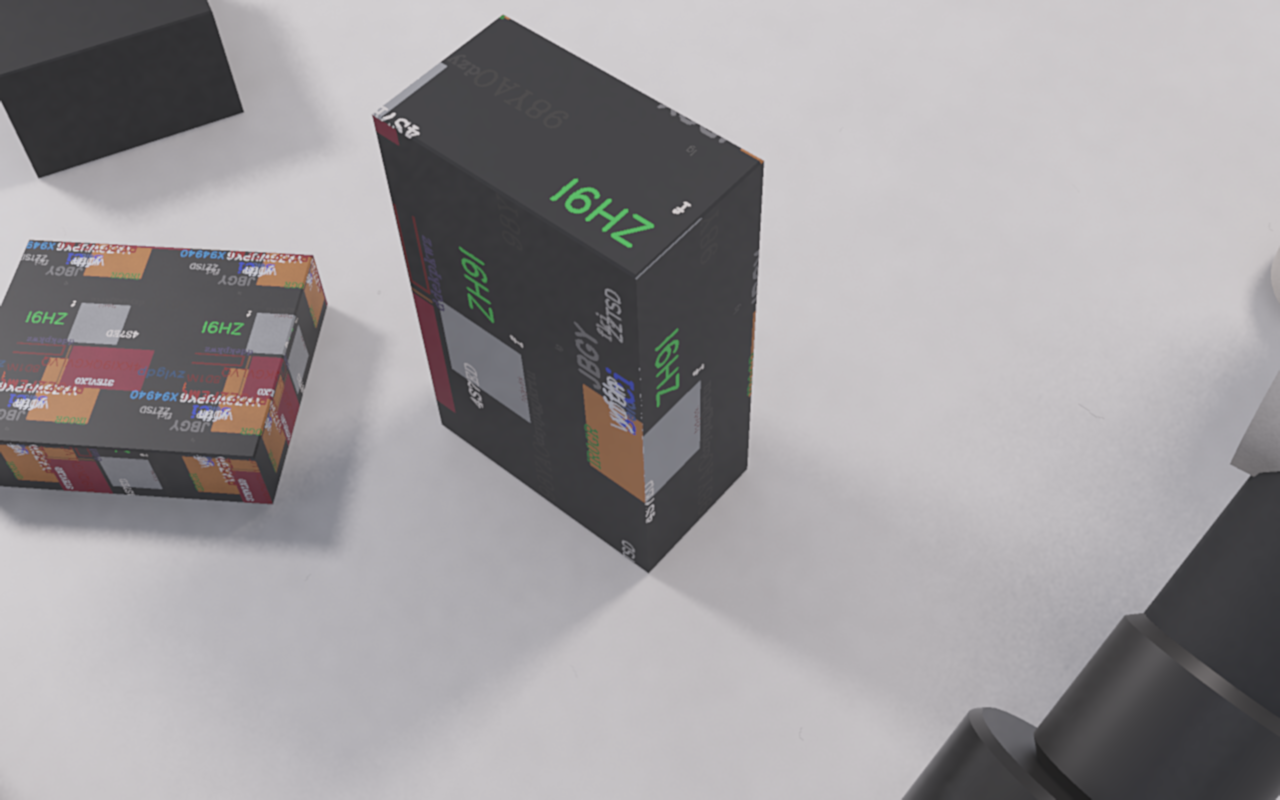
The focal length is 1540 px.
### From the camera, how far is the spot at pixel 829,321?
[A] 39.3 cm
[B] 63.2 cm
[B]

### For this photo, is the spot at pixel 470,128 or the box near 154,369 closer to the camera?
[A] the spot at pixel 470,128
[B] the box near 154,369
[A]

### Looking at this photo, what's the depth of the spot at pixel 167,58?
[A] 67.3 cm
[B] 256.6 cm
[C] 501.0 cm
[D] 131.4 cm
[A]

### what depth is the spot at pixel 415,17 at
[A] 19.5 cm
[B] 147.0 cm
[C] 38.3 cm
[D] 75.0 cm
[D]

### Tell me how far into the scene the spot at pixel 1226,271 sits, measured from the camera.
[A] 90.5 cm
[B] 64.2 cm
[B]

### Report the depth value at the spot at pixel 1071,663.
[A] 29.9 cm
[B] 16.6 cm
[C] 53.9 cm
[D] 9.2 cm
[C]

